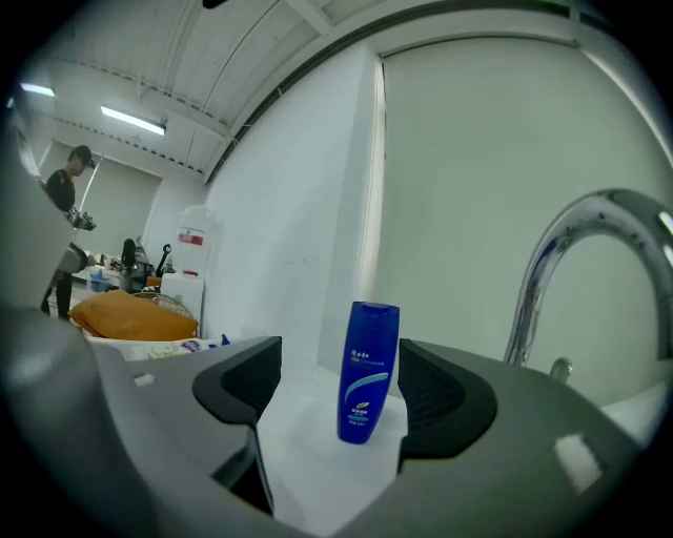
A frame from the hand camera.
Q: How far does point x=248, y=307 sit from point x=206, y=170?
Options: 938.2 centimeters | 361.7 centimeters | 582.5 centimeters | 1511.0 centimeters
A: 361.7 centimeters
Q: How far does point x=337, y=369 sit from point x=222, y=162?
Options: 66.0 centimeters | 114.0 centimeters | 340.2 centimeters | 196.9 centimeters
A: 340.2 centimeters
Q: How far does point x=283, y=138 sit from point x=273, y=263?
Options: 119.5 centimeters | 62.9 centimeters | 33.1 centimeters
A: 62.9 centimeters
Q: Looking at this photo, would you say point x=206, y=170 is nearer to the camera than point x=352, y=345?
Options: No | Yes
A: No
Q: Is it point x=248, y=307 or point x=283, y=138 that's farther from the camera?
Options: point x=248, y=307 | point x=283, y=138
A: point x=283, y=138
Q: Which is the more distant of point x=222, y=162 and point x=273, y=263?
Options: point x=273, y=263 | point x=222, y=162
A: point x=222, y=162
Q: What is the depth value of point x=337, y=369?
Options: 23.8 centimeters | 5.4 centimeters | 8.8 centimeters | 14.5 centimeters
A: 23.8 centimeters
